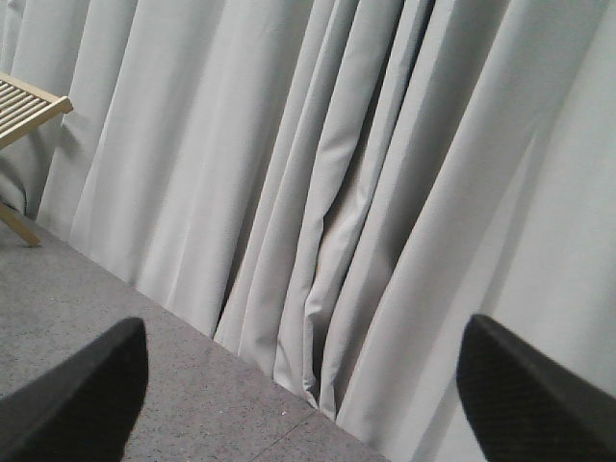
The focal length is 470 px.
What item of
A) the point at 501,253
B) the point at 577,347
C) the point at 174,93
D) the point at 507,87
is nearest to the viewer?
the point at 577,347

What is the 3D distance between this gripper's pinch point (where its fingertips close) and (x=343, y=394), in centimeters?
56.0

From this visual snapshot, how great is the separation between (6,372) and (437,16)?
62.8 centimetres

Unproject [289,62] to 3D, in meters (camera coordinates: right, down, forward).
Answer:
(-0.033, -0.232, 0.689)

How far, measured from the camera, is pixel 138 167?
80.3 cm

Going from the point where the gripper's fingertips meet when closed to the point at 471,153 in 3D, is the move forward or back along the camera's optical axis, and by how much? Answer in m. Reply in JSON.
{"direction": "forward", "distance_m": 0.419}

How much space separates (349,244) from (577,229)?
0.25m

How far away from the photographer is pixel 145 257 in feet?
2.74

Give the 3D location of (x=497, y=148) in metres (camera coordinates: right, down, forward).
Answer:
(0.212, -0.083, 0.541)

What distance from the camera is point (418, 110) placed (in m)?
0.55

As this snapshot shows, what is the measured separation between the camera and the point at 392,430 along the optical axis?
24.38 inches

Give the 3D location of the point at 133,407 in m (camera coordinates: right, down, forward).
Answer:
(-0.039, 0.041, 0.104)

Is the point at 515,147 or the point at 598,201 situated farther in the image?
the point at 515,147

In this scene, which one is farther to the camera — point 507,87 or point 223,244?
point 223,244

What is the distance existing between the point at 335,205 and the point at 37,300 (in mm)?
457

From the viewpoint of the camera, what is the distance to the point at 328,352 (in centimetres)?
62.3

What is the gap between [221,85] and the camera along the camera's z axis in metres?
0.72

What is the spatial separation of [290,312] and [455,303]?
0.22m

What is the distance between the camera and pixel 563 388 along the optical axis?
81 millimetres

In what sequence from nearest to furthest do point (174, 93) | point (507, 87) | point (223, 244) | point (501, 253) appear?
point (507, 87), point (501, 253), point (223, 244), point (174, 93)

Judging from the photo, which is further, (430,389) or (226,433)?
(430,389)

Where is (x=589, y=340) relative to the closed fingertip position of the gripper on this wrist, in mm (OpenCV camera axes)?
(282, 90, 367)

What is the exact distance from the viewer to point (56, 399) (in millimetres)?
77

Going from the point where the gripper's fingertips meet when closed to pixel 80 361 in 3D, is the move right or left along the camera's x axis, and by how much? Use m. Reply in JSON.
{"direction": "left", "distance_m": 0.044}

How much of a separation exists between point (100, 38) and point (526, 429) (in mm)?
924

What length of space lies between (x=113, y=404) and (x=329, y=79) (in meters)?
0.57

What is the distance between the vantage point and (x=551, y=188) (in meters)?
0.54
